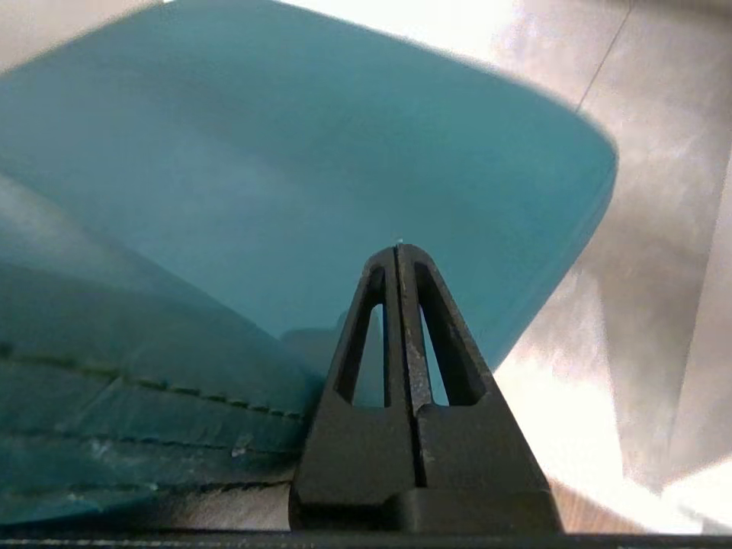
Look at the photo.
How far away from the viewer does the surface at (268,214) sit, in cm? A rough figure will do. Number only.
23

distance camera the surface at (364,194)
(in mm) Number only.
242

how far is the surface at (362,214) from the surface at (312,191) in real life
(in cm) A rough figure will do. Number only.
3

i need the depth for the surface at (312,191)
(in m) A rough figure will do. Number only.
0.24

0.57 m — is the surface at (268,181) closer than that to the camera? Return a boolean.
true

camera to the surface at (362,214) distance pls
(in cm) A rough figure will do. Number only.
23

